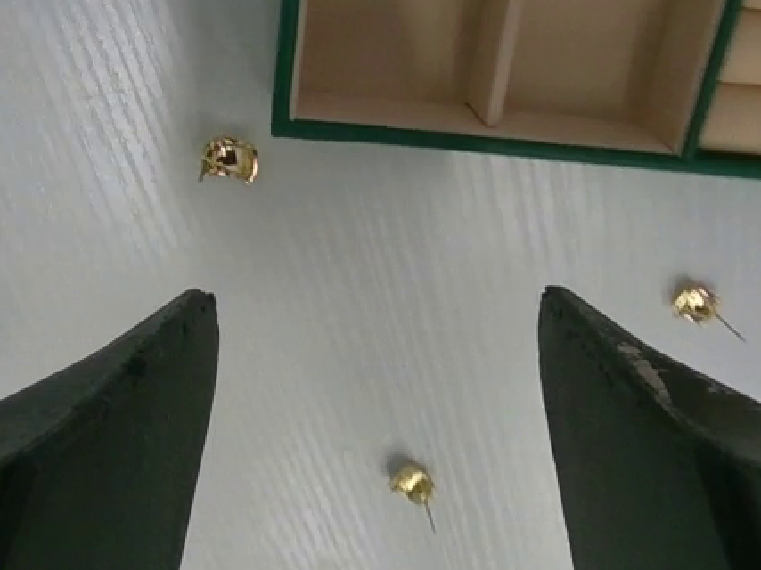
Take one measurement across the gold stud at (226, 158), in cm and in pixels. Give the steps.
Real size ≈ 1.3 cm
Opposite edges: (201, 157), (258, 161)
Size in pixels = √((258 - 201)² + (161 - 157)²) = 57 px
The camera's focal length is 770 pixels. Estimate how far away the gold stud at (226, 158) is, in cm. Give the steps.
Depth = focal length × real size / size in pixels = 770 × 1.3 / 57 = 17.6 cm
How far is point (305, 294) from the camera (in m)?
0.194
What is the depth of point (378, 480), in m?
0.223
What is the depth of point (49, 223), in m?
0.178
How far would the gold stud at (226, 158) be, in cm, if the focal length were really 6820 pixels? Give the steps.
Depth = focal length × real size / size in pixels = 6820 × 1.3 / 57 = 155.5 cm
